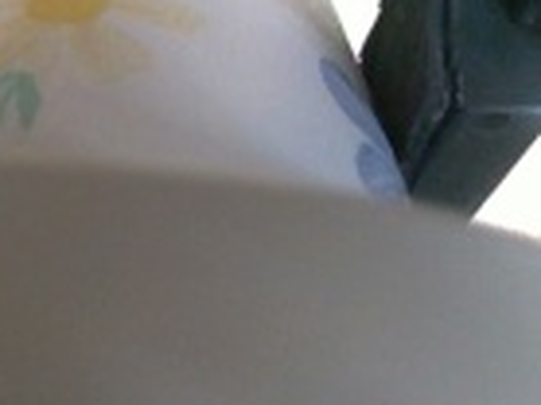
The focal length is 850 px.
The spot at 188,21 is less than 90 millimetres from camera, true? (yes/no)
Yes

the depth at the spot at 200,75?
Approximately 62 millimetres

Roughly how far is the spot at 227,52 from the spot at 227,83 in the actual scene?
Approximately 4 millimetres

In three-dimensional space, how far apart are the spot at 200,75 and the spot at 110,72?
Approximately 6 millimetres

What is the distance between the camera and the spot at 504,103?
Approximately 74 millimetres

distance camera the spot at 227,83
Approximately 63 millimetres

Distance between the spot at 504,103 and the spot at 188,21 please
Approximately 27 millimetres

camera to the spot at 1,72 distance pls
Approximately 61 millimetres

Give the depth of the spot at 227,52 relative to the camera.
Approximately 65 millimetres

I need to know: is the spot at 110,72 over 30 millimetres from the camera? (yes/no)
Yes

